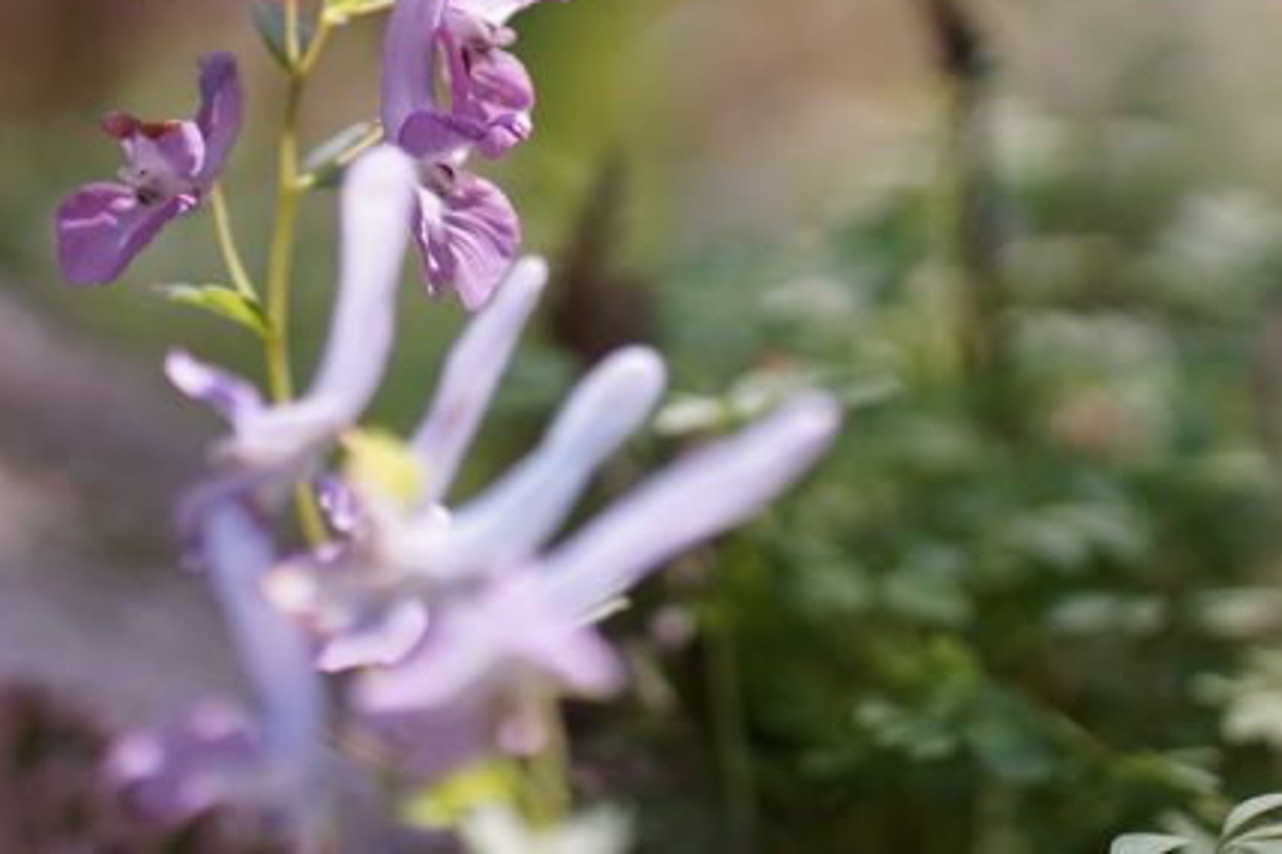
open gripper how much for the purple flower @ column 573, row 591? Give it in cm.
About 1.1 centimeters
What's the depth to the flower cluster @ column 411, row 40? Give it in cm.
About 10.0 centimeters
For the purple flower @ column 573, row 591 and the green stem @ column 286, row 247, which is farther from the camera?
The green stem
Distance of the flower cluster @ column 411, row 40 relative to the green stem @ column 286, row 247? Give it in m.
About 0.015 meters
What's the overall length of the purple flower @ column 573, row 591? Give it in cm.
About 2.6 centimeters
